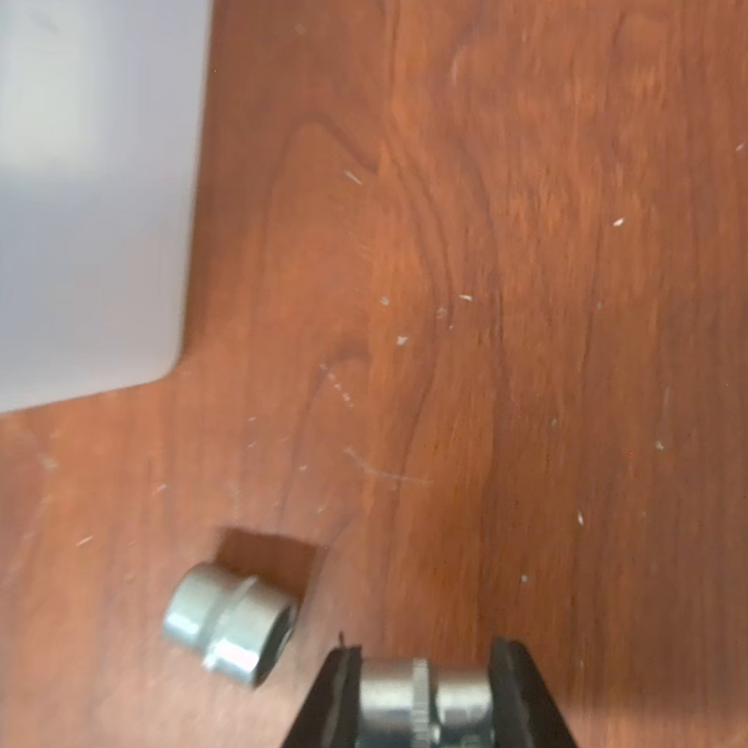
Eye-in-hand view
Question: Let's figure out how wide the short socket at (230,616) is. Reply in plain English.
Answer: About 25 millimeters.

